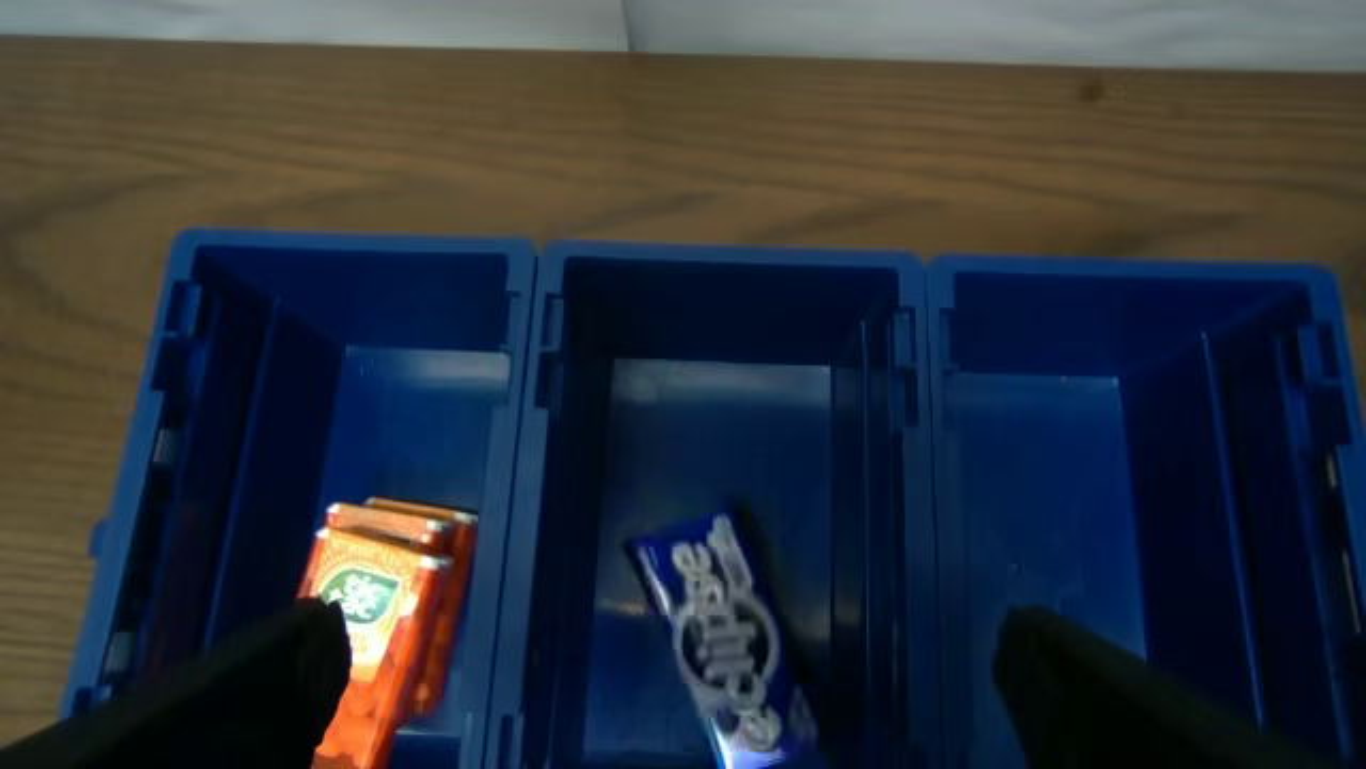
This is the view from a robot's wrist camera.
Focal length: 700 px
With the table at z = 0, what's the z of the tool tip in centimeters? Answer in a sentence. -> The tips are 14.4 centimeters up.
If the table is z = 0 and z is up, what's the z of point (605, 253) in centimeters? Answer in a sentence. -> It's 8.2 centimeters up.
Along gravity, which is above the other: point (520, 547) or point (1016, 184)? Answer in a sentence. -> Point (520, 547) is higher.
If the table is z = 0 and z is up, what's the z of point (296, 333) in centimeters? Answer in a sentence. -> It's 4.4 centimeters up.
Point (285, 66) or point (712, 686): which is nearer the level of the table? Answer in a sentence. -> Point (285, 66) is lower.
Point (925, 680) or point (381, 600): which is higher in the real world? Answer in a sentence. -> It's point (925, 680).
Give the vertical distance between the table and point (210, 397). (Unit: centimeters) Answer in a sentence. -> It's 7.3 centimeters up.
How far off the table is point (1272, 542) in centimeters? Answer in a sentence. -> It's 6.2 centimeters up.
